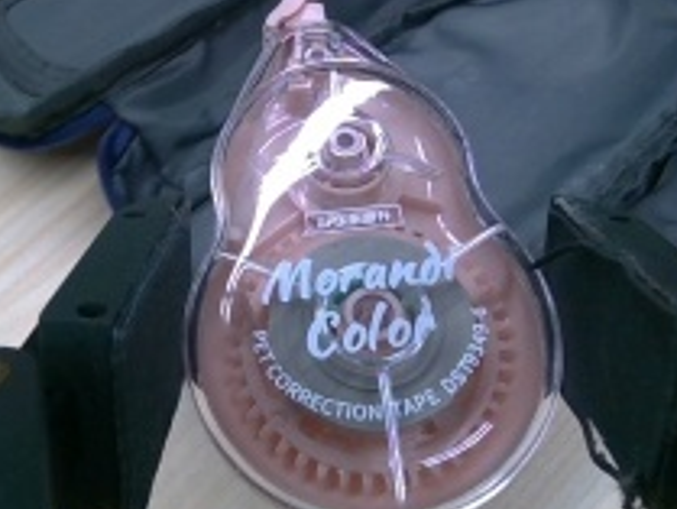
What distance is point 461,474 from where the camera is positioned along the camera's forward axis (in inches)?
3.10

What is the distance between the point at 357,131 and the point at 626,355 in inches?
1.65

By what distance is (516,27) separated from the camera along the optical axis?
24.1 centimetres

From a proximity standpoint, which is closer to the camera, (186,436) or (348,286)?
(348,286)

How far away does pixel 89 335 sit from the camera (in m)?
0.069

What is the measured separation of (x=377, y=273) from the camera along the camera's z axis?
0.080 metres

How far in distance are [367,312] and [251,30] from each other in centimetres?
16.3

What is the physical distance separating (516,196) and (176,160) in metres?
0.103

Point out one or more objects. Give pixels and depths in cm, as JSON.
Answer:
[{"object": "dispenser", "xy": [370, 325], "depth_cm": 7.9}]

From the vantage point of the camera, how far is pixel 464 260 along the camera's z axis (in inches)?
3.28

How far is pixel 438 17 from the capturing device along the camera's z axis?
244mm

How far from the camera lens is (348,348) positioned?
0.256 feet

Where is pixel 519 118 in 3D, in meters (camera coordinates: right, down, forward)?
(0.057, -0.043, 0.223)

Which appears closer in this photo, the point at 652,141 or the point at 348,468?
the point at 348,468

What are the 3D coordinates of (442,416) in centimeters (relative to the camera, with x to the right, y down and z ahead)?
(1.1, 1.8, 7.9)

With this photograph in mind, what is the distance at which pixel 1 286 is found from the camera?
20.6cm

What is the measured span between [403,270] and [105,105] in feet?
0.488

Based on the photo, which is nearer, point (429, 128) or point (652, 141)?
point (429, 128)
